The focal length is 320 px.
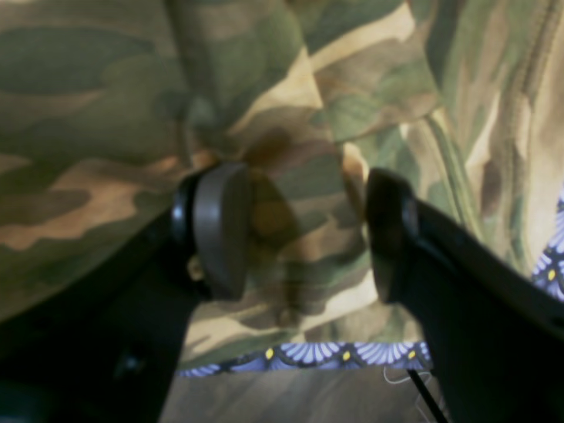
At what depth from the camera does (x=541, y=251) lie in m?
0.138

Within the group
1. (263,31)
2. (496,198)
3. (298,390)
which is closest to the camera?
(263,31)

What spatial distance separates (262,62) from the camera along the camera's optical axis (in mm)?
99

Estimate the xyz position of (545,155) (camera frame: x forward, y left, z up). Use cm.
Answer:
(12.1, -10.6, 2.3)

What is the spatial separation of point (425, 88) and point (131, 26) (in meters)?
0.094

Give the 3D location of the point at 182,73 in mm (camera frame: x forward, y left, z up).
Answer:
(100, 30, 42)

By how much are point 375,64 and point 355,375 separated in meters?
1.294

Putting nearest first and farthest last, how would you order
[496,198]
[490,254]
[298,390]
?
[490,254] → [496,198] → [298,390]

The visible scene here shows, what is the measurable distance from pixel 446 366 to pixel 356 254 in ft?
0.175

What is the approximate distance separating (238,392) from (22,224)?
1202mm

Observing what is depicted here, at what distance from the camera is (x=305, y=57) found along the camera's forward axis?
10.1 cm

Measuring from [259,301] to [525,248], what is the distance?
119 millimetres

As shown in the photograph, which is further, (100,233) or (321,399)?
(321,399)

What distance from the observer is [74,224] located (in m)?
0.114

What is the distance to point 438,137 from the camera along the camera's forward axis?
11.6 cm

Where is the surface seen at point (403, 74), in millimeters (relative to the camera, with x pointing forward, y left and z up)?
(107, -42, 47)

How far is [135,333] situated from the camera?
0.232ft

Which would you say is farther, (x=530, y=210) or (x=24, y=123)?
(x=530, y=210)

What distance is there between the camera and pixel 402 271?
0.084 metres

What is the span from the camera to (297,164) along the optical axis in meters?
0.111

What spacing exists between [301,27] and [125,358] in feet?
0.328

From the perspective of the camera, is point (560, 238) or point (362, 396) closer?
point (560, 238)

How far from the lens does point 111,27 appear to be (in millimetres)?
94
